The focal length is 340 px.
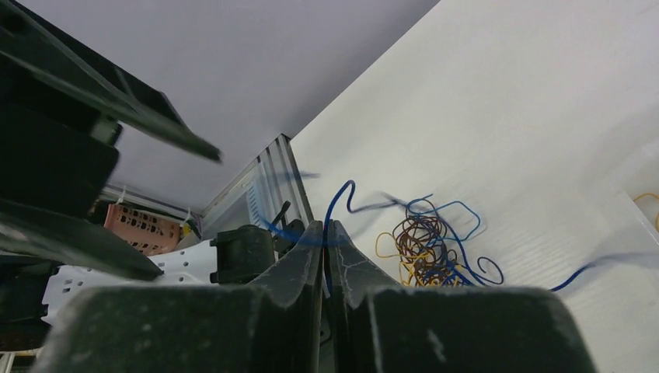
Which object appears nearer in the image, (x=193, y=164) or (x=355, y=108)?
(x=355, y=108)

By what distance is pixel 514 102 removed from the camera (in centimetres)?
39.5

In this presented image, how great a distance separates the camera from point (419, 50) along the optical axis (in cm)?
52.4

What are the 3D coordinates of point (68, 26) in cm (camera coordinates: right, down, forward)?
(-35.4, -22.0, 45.5)

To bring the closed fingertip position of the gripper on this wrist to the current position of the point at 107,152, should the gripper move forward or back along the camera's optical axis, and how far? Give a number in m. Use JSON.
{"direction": "forward", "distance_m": 0.019}

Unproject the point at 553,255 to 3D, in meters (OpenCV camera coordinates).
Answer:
(0.215, 0.064, 0.318)

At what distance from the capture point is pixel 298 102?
2.157ft

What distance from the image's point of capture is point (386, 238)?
0.444 m

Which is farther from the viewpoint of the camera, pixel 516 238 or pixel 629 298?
pixel 516 238

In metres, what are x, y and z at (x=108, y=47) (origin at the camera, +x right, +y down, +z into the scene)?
(-0.322, -0.205, 0.488)

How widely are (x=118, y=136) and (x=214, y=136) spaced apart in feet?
1.631

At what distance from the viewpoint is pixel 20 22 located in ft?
0.390

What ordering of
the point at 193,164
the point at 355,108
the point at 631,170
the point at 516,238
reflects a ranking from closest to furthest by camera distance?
the point at 631,170, the point at 516,238, the point at 355,108, the point at 193,164

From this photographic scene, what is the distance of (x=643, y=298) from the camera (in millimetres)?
269

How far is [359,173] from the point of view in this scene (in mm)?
517

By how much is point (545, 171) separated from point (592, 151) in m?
0.043

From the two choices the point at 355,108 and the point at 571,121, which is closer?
the point at 571,121

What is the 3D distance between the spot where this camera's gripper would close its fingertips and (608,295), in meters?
0.285

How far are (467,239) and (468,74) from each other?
0.225 meters

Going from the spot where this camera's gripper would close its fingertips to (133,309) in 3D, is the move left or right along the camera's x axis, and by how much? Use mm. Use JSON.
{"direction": "left", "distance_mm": 18}

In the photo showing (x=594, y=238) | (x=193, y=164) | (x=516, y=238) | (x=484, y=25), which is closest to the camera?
(x=594, y=238)

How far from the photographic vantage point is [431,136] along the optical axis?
45.5cm

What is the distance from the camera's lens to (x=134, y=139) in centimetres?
61.0

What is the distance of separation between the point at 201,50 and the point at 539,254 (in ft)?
1.765

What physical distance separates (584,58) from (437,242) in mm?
256

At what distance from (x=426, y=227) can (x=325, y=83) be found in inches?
14.22

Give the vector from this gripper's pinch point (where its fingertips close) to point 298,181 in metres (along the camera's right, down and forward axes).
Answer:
(-0.052, -0.028, 0.459)
